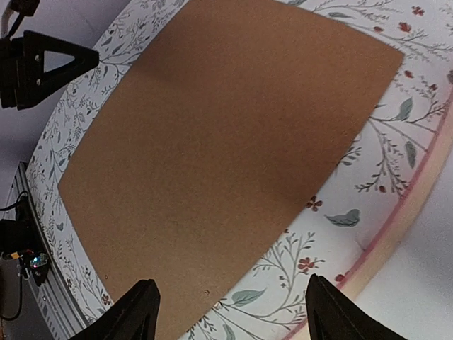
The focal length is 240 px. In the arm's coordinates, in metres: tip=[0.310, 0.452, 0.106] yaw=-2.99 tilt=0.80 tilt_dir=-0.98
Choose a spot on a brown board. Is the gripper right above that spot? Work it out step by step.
Brown board: pixel (200, 159)
Going straight down, the gripper lands at: (280, 262)
Gap right in the picture ≈ -0.072 m
Gap up in the picture ≈ 0.096 m
Picture right, in the arm's axes = (cos(yaw), sin(yaw)) = (cos(-2.99), sin(-2.99)) = (-0.989, -0.151)
Picture up, in the arm's axes = (-sin(yaw), cos(yaw)) = (0.151, -0.989)
Move = gap right · picture right + gap up · picture up = -0.072 · (-0.989, -0.151) + 0.096 · (0.151, -0.989) = (0.086, -0.084) m
Target = tip + move = (0.310, 0.452) + (0.086, -0.084) = (0.396, 0.368) m
Length of the move = √(0.086² + (-0.084)²) = 0.120 m
Lined up (within 0.02 m)? 0.120 ≥ 0.02, so no
